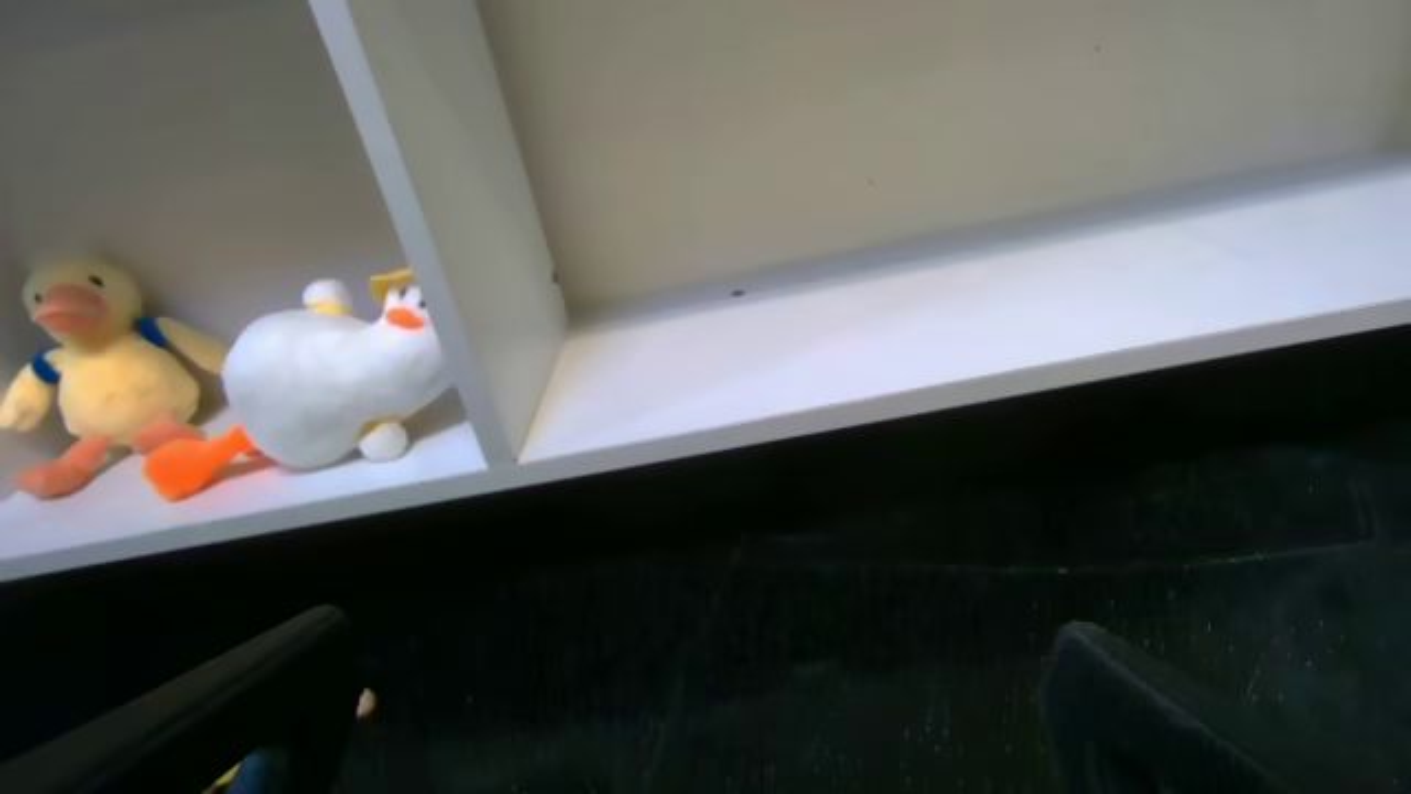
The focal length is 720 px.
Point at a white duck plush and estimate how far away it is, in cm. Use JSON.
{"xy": [331, 376], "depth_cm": 33.3}
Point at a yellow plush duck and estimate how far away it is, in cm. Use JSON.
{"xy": [124, 387], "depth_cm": 40.3}
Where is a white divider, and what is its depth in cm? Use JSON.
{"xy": [408, 47], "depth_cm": 28.8}
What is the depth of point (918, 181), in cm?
46.0
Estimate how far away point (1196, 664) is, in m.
0.266
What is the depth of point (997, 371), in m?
0.304
